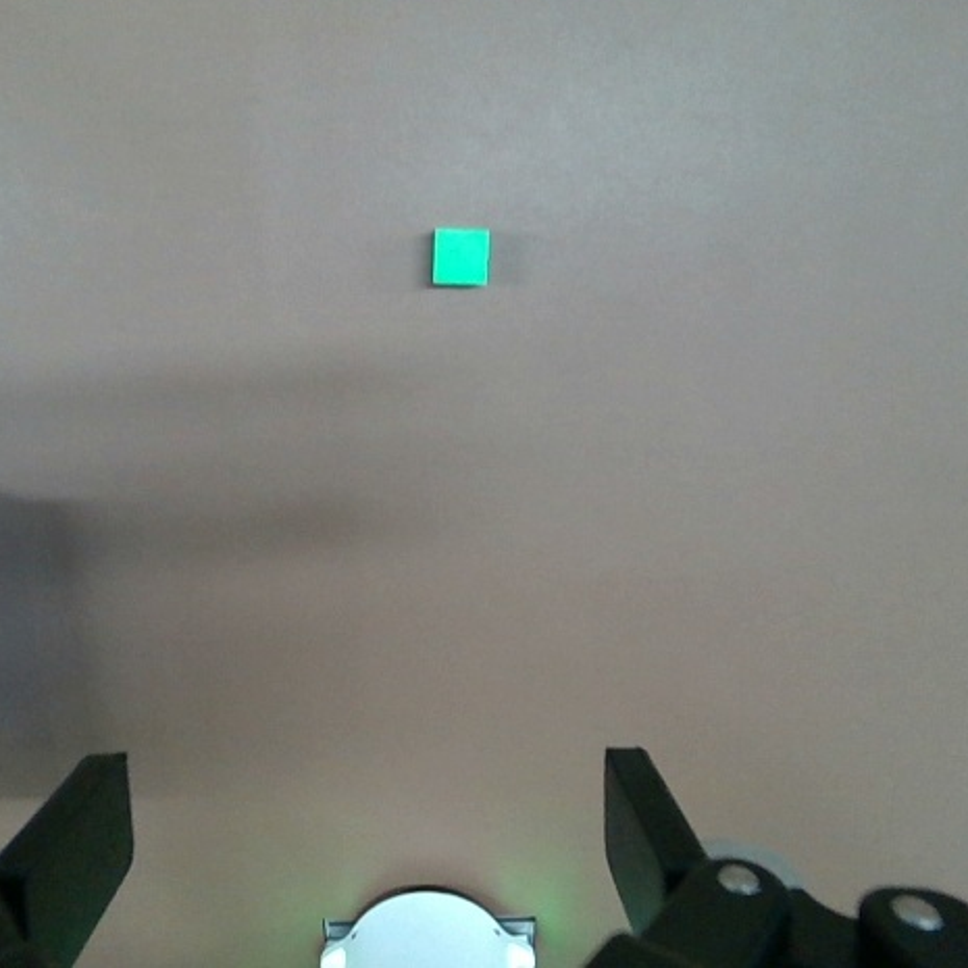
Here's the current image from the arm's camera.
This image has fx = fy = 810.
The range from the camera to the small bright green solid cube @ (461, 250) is 0.529 meters.
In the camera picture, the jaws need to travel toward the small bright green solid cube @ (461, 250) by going up.
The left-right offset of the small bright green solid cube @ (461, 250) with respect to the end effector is 0.040 meters right.
